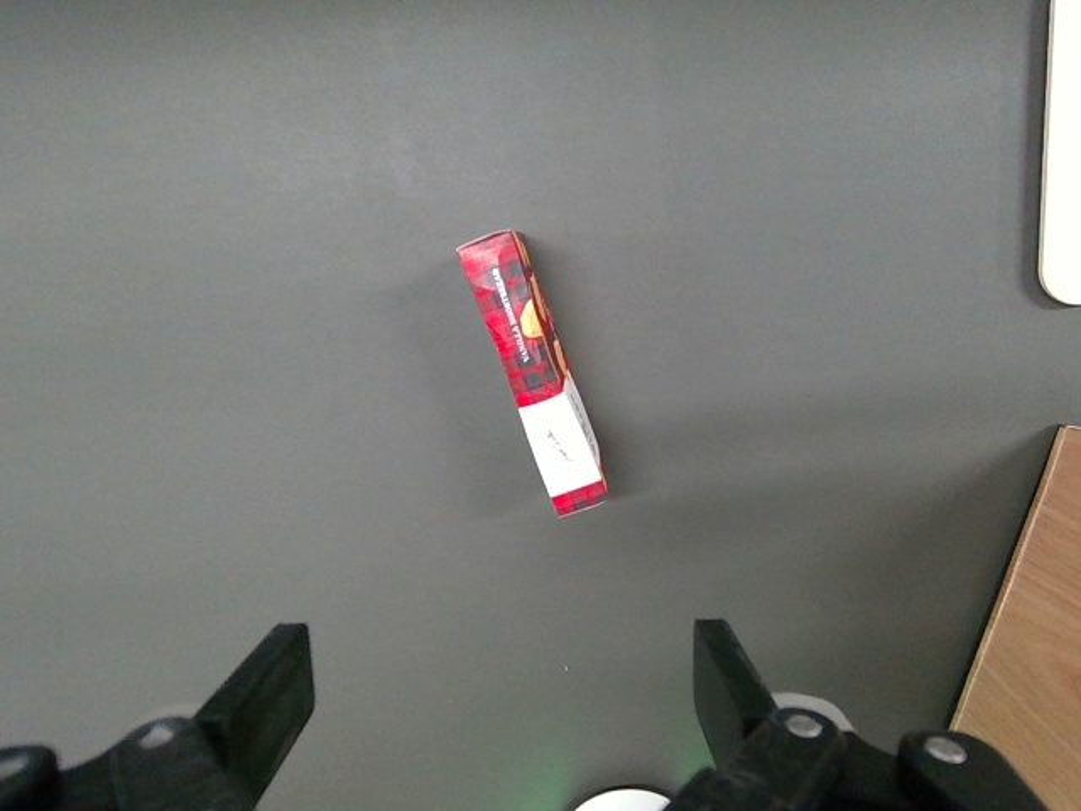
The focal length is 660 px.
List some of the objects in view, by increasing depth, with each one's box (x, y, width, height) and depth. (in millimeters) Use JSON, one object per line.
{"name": "red and white box", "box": [458, 230, 150, 285], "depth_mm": 463}
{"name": "white panel", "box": [519, 375, 82, 122], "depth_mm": 486}
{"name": "brown wooden board", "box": [953, 426, 128, 383], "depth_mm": 560}

